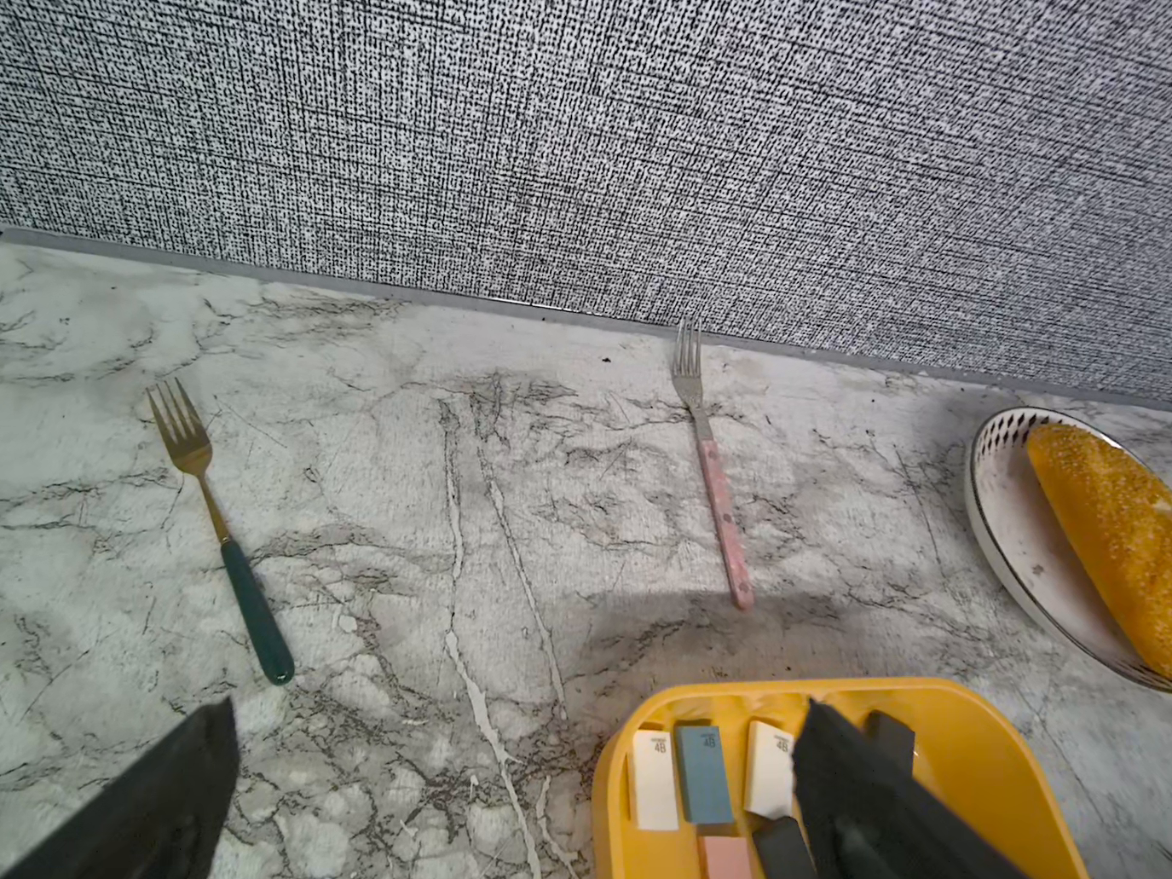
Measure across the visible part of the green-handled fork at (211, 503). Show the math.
True size: about 19.6 cm
Edges: (164, 385), (283, 683)
Apparent size = sqrt((283 - 164)^2 + (683 - 385)^2) = 321 px
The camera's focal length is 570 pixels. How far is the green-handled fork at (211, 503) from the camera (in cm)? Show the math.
Depth = focal length * true size / apparent size = 570 * 19.6 / 321 = 34.8 cm
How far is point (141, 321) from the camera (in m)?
0.398
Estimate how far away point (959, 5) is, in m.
0.323
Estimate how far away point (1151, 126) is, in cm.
37.3
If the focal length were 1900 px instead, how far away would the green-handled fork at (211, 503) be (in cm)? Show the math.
Depth = focal length * true size / apparent size = 1900 * 19.6 / 321 = 116.0 cm
